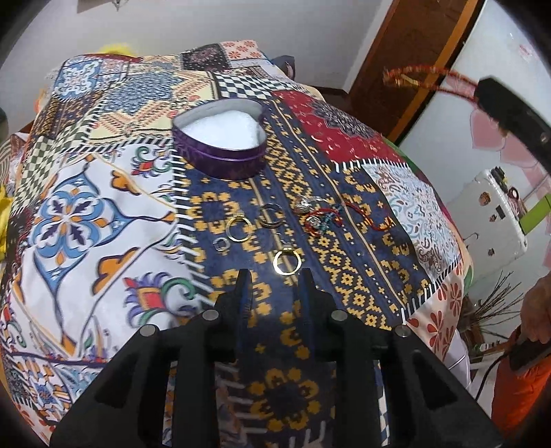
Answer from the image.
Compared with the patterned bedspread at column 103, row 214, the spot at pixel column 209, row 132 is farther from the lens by 0.067 m.
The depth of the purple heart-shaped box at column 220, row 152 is 0.160 m.
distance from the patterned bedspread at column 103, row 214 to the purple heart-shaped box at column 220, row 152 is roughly 0.107 m
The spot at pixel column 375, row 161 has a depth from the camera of 0.231 m.
